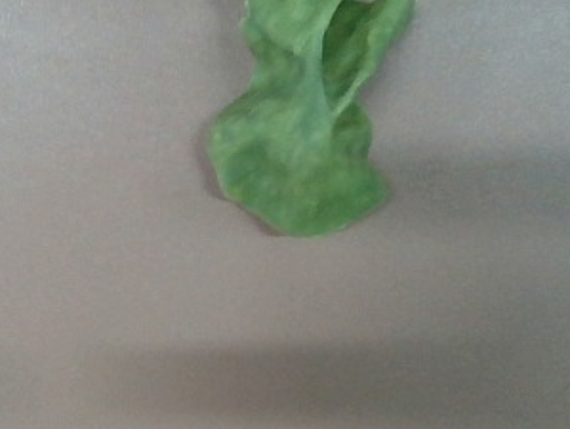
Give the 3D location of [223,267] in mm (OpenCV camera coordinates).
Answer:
(-27, 23, 320)

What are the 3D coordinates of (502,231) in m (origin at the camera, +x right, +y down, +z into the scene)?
(0.091, 0.008, 0.335)

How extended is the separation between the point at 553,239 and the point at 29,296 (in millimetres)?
227

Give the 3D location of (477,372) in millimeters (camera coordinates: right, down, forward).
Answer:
(85, 71, 344)

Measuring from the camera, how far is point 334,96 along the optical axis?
28.0 centimetres

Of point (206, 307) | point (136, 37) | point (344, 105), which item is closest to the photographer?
point (344, 105)

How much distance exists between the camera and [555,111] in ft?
1.081

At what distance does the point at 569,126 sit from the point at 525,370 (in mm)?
107

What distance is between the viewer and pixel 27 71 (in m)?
0.295

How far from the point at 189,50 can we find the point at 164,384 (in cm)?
14.4

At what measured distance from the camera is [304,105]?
276 millimetres

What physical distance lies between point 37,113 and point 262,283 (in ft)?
0.392

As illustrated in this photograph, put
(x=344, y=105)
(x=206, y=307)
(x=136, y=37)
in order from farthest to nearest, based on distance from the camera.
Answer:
(x=206, y=307), (x=136, y=37), (x=344, y=105)

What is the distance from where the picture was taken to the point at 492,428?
1.147ft

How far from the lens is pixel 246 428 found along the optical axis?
0.333 meters

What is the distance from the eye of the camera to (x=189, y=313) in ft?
1.053

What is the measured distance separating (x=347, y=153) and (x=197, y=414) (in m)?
0.134

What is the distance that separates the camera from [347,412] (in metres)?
0.338

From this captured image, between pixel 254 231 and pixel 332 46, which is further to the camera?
pixel 254 231

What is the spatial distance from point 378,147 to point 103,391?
6.29 inches

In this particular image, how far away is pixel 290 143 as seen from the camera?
28.1 cm

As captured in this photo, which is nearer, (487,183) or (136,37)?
(136,37)
